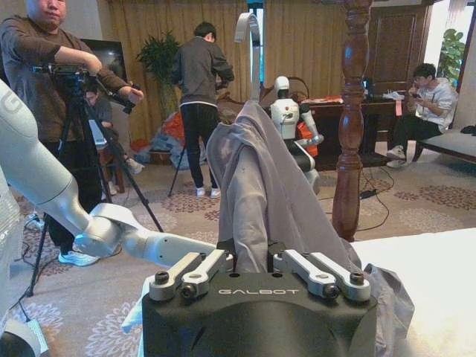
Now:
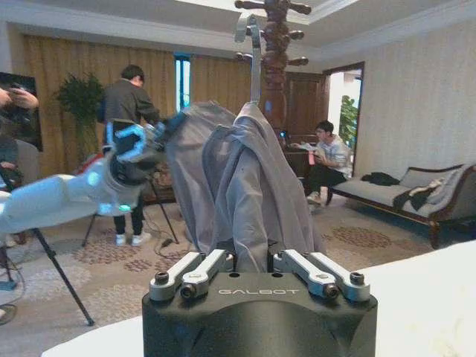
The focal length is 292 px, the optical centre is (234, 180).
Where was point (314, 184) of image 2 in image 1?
[401, 138]
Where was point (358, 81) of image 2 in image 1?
[470, 8]
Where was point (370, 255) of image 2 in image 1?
[463, 217]
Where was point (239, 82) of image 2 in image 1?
[318, 27]
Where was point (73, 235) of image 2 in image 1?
[160, 186]
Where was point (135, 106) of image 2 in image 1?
[211, 63]
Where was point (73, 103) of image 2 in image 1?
[154, 63]
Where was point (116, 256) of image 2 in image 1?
[197, 206]
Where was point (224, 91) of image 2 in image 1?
[300, 39]
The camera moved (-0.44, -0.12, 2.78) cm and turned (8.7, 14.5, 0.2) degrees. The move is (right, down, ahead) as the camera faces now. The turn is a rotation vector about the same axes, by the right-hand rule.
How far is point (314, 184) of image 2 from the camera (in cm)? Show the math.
Match in image 1: (401, 138)
Lens distortion: small
Corrected for the turn = (401, 138) rotated by (-8.7, -14.5, -0.2) degrees = (312, 184)
Parallax in x = 312 - 314 = -2 px, too small to triangulate
Estimated depth ~ 389.5 cm
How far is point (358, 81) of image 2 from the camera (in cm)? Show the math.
Match in image 1: (470, 8)
Lens distortion: small
Corrected for the turn = (470, 8) rotated by (-8.7, -14.5, -0.2) degrees = (356, 82)
Parallax in x = 356 - 358 = -2 px, too small to triangulate
Estimated depth ~ 462.1 cm
